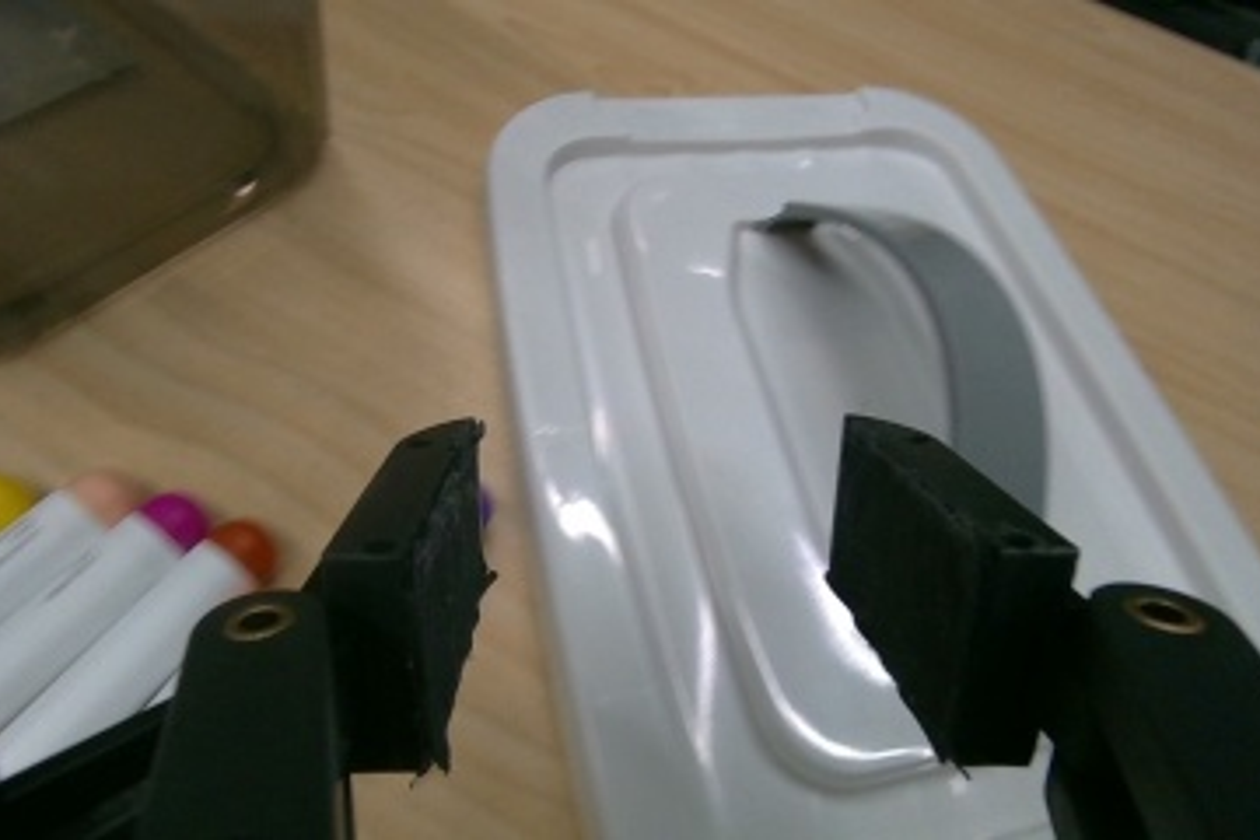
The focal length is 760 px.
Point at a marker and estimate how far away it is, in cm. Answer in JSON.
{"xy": [117, 673], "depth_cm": 13.8}
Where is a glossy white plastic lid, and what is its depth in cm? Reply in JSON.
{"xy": [705, 341], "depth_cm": 19.5}
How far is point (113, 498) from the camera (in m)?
0.156
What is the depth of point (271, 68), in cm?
17.9
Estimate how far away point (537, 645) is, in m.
0.161
